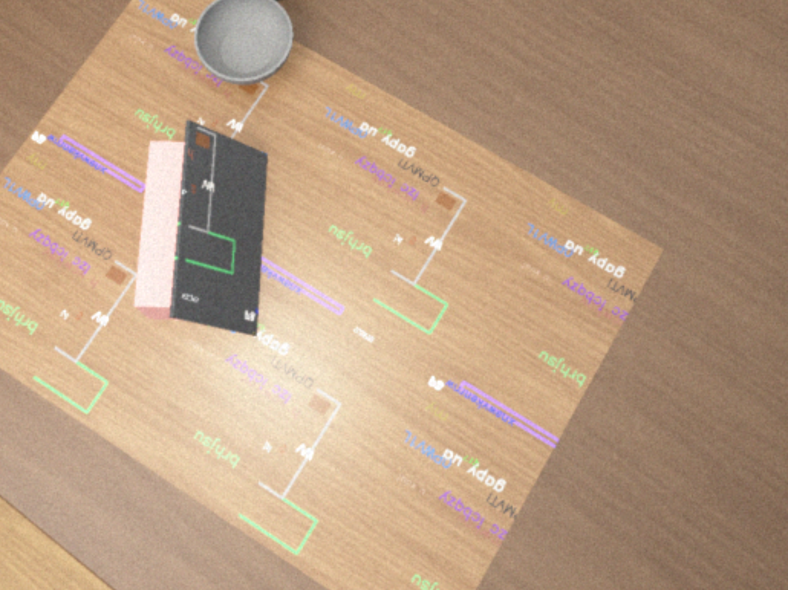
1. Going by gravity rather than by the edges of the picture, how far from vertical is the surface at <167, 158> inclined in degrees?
90 degrees
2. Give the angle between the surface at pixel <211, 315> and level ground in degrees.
53 degrees
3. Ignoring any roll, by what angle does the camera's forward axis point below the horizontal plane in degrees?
78 degrees
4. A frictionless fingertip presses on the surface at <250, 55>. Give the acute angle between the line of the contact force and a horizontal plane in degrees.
90 degrees
